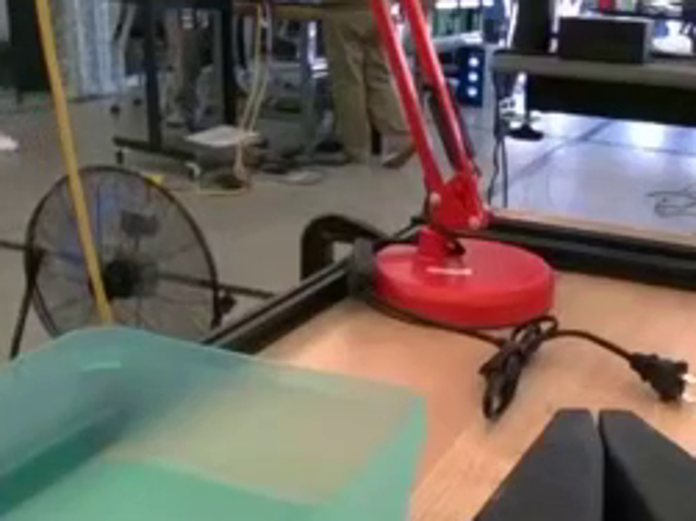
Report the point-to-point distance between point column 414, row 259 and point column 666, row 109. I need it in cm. approx 53.7 cm
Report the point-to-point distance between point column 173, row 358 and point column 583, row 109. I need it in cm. approx 84.7 cm
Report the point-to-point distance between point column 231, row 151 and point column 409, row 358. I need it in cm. approx 406.3 cm
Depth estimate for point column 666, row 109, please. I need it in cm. I'd say 108.1 cm.
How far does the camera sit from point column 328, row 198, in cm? Close to 423.6 cm.
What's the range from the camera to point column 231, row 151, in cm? Point column 231, row 151 sits about 457.4 cm away.
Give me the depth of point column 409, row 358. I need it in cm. Close to 59.9 cm.
